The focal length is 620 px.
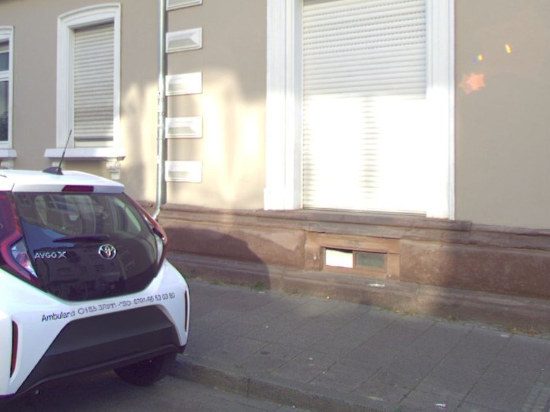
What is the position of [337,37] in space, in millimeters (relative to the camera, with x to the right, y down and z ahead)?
(667, -1788, 6837)

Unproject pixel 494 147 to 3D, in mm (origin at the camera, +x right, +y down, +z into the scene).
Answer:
(1910, -521, 5927)

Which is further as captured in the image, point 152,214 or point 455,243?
point 455,243

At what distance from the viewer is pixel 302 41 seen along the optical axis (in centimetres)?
694

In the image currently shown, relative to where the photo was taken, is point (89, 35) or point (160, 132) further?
point (89, 35)

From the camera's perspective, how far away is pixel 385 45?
259 inches

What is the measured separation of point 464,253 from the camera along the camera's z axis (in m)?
5.99

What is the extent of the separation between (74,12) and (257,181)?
400cm

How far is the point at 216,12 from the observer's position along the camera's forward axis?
23.7 ft

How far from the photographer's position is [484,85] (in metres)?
5.91

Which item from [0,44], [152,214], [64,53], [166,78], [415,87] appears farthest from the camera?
[0,44]

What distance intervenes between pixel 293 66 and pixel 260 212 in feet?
5.30

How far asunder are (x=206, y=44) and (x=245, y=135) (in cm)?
120

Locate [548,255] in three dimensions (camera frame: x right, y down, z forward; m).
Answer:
(2.20, 0.38, 5.67)

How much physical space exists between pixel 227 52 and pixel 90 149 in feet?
8.36

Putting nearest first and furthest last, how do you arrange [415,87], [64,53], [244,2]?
[415,87], [244,2], [64,53]

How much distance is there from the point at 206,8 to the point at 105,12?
6.48 feet

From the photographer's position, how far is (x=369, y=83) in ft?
22.0

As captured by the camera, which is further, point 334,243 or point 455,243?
point 334,243

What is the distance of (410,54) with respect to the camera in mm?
6460

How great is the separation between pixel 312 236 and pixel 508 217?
1.87 meters

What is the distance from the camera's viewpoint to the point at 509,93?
583 cm

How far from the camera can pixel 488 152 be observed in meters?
5.96
